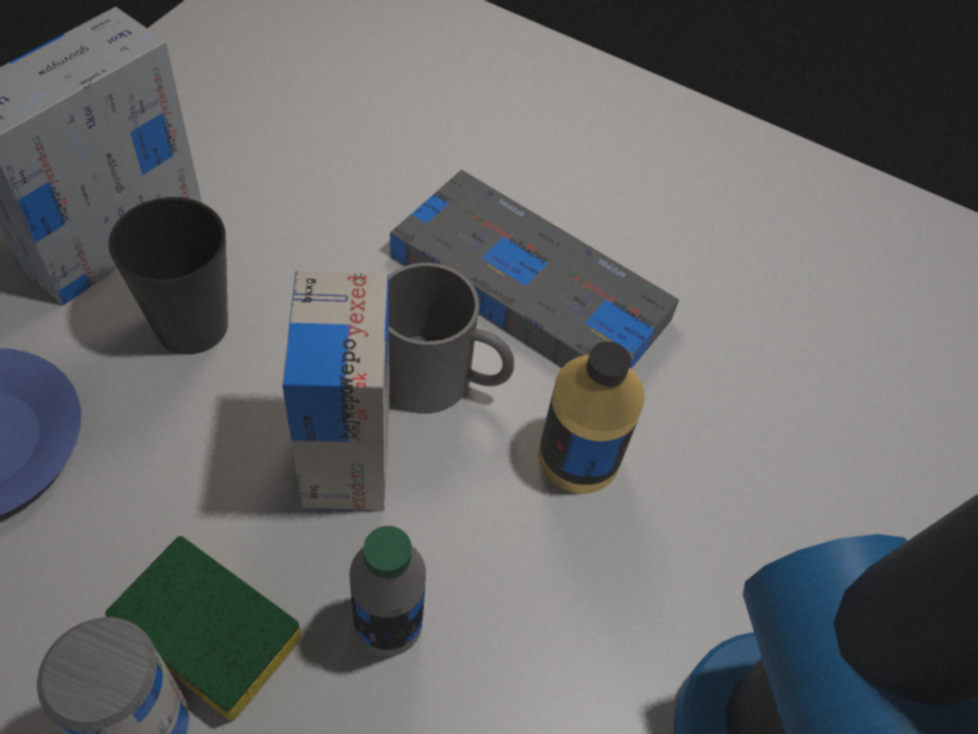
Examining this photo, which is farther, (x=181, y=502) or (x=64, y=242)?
(x=64, y=242)

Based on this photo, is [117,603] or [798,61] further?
[798,61]

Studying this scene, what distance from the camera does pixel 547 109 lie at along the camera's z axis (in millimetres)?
1052

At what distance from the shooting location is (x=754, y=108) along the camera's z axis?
215.2 centimetres

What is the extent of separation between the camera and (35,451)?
773mm

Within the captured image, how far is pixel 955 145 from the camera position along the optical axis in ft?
7.008

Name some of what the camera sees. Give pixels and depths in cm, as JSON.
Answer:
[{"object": "box", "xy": [339, 388], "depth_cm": 62.9}, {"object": "bottle", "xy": [388, 592], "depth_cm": 62.6}]

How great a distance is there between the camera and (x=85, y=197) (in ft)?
2.641

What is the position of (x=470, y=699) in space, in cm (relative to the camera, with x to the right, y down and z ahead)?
(-1.3, 23.4, 69.8)

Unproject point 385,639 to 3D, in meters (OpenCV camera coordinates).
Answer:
(-0.071, 0.187, 0.680)

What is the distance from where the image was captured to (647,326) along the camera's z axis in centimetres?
85.7

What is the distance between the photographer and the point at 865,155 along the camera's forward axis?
209.5 cm

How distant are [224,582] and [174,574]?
0.119 feet

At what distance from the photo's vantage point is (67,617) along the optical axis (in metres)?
0.707

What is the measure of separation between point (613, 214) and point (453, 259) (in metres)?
0.187

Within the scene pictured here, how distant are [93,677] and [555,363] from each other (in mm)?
451

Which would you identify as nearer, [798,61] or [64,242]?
[64,242]

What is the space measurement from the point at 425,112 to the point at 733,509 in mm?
520
